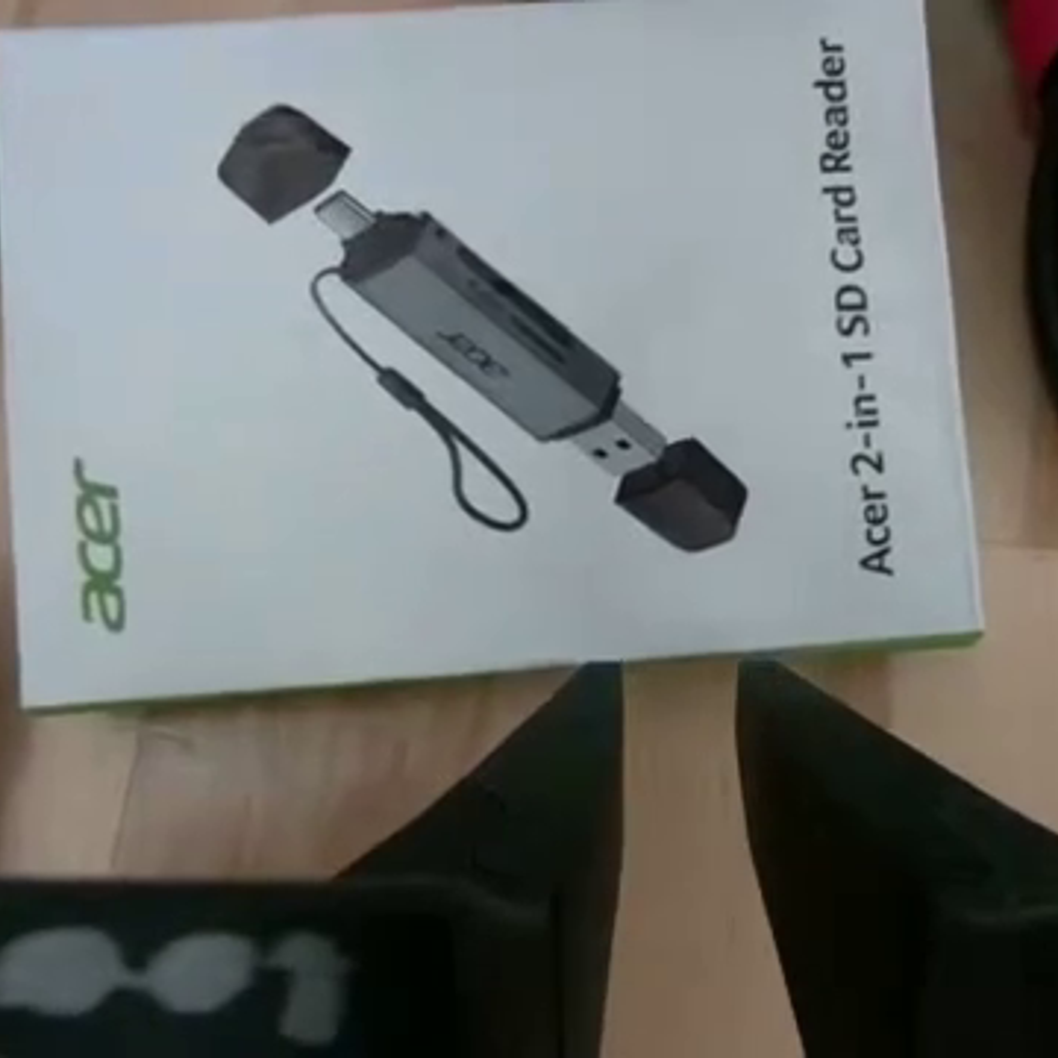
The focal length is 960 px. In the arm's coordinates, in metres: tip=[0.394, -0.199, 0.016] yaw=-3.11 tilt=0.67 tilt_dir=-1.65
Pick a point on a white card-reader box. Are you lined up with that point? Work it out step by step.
White card-reader box: at (480, 357)
Spot straight below the gripper: (665, 725)
Offset right in the picture ≈ -0.025 m
Offset up in the picture ≈ 0.035 m
Picture right, in the arm's axes = (cos(yaw), sin(yaw)) = (cos(-3.11), sin(-3.11)) = (-1.000, -0.032)
Picture up, in the arm's axes = (-sin(yaw), cos(yaw)) = (0.032, -1.000)
Move = offset right × picture right + offset up × picture up = -0.025 × (-1.000, -0.032) + 0.035 × (0.032, -1.000) = (0.026, -0.034) m
Goal = tip + move = (0.394, -0.199) + (0.026, -0.034) = (0.420, -0.233) m
Distance to move = √(0.026² + (-0.034)²) = 0.043 m
Lined up (within 0.02 m)? 0.043 ≥ 0.02, so no
